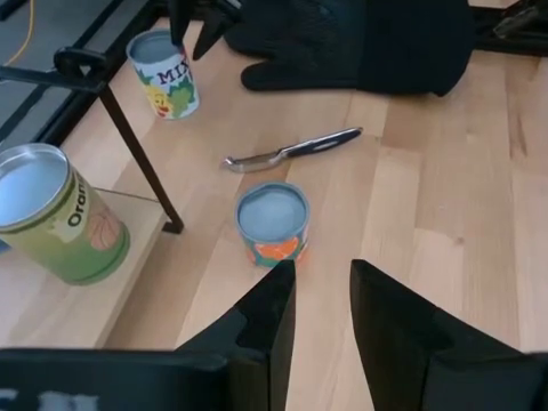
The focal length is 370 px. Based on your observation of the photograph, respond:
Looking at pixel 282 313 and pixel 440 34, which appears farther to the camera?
pixel 440 34

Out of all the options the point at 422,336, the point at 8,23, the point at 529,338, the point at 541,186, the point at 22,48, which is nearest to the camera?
the point at 422,336

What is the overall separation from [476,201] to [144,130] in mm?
393

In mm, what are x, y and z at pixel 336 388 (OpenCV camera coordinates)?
(50, 146, 290)

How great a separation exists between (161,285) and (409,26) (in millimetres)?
416

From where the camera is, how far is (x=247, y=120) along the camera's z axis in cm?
46.4

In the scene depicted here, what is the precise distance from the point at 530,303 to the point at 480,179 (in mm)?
135

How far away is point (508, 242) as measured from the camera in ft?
1.129

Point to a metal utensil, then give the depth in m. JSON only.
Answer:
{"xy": [295, 150], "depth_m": 0.414}

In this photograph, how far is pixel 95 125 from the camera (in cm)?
48.1

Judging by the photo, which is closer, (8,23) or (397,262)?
(397,262)

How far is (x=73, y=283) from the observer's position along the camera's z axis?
1.003 ft

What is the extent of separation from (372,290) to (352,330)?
251 millimetres

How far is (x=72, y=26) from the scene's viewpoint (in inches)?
91.79

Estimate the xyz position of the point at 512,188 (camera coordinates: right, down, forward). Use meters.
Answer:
(0.249, -0.017, 0.377)

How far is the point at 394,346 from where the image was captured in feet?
0.232

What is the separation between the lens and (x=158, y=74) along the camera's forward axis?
16.49 inches

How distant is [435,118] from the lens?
44.0cm

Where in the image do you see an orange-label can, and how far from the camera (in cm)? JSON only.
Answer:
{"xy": [273, 224], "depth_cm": 31.9}
